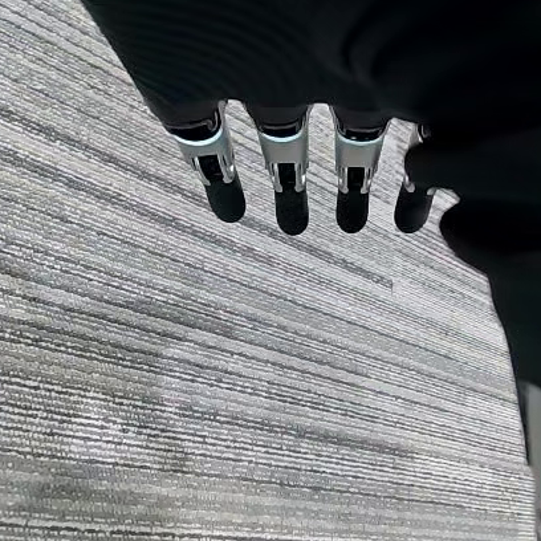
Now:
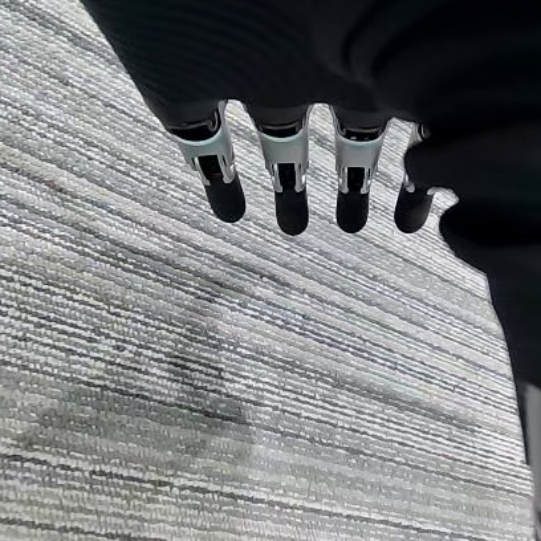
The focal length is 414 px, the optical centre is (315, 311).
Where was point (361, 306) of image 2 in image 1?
[314, 367]
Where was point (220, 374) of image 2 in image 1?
[204, 440]
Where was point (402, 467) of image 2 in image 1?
[356, 496]
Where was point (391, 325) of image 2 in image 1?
[340, 379]
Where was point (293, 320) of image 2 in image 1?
[260, 387]
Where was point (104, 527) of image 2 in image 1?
out of view
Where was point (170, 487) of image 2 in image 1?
[172, 536]
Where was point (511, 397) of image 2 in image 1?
[443, 425]
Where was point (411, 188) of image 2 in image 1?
on the gripper
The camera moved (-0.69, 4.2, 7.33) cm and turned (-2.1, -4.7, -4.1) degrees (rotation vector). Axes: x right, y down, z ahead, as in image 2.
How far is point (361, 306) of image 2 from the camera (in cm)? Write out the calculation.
In image 1: (314, 367)
Lens distortion: small
Without the rotation = (314, 367) rotated by (2.1, 4.7, 4.1) degrees = (344, 353)
Disparity in y = 353 - 306 = 47 px
Pixels from centre = 353 - 311 = 42 px
Depth = (focal length * move down - pixels from centre * move ahead) / disparity = (414 * 4.2 - 42 * 7.33) / 47 = (1738.8 - 307.86) / 47 = 1430.94 / 47 = 30.4 cm
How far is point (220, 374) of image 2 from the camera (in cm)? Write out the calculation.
In image 1: (204, 440)
Lens distortion: small
Without the rotation = (204, 440) rotated by (2.1, 4.7, 4.1) degrees = (233, 414)
Disparity in y = 414 - 374 = 40 px
Pixels from centre = 414 - 311 = 103 px
Depth = (focal length * move down - pixels from centre * move ahead) / disparity = (414 * 4.2 - 103 * 7.33) / 40 = (1738.8 - 754.99) / 40 = 983.81 / 40 = 24.6 cm
